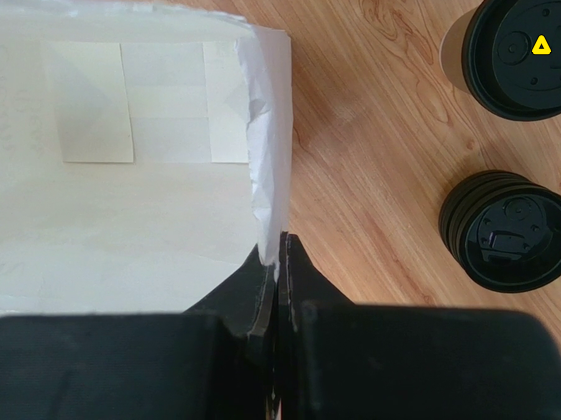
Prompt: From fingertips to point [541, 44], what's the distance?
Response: My estimate: 20.6 centimeters.

